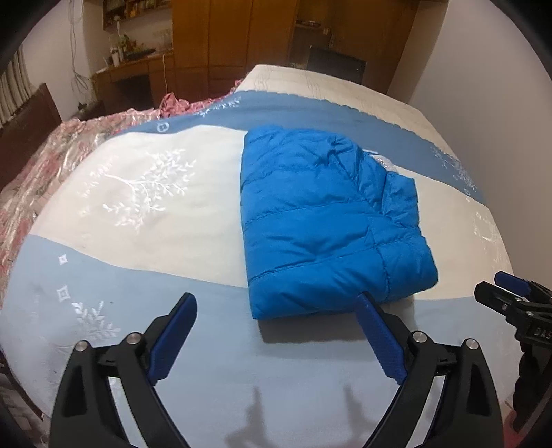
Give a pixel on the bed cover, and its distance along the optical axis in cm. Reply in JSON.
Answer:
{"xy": [137, 275], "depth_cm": 23.2}

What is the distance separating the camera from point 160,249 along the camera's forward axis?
0.850 feet

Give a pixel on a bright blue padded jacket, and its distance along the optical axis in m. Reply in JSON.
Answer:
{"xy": [321, 214], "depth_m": 0.235}

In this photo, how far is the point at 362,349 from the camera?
21.5 cm

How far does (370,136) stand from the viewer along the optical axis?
50.3cm

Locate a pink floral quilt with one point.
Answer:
(51, 165)

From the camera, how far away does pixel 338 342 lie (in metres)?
0.219

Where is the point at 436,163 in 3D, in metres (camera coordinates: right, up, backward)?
(0.542, 0.230, -0.524)

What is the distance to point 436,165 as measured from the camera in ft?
1.686

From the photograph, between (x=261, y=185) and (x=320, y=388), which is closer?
(x=320, y=388)

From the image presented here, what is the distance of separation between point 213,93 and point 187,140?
1.854 meters

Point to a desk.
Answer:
[137,65]

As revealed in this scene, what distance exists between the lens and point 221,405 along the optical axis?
165mm

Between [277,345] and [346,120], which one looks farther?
[346,120]

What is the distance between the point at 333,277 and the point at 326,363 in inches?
4.23

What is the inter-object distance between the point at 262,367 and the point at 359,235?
0.180 m

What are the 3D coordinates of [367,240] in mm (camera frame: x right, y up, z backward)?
(100, -9, -213)

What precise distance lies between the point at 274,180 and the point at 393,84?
271.6 cm

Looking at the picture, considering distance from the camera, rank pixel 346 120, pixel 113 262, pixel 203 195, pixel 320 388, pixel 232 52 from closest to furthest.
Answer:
pixel 320 388, pixel 113 262, pixel 203 195, pixel 346 120, pixel 232 52

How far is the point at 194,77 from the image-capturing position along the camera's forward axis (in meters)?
1.578

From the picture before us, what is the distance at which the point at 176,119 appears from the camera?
1.489 ft
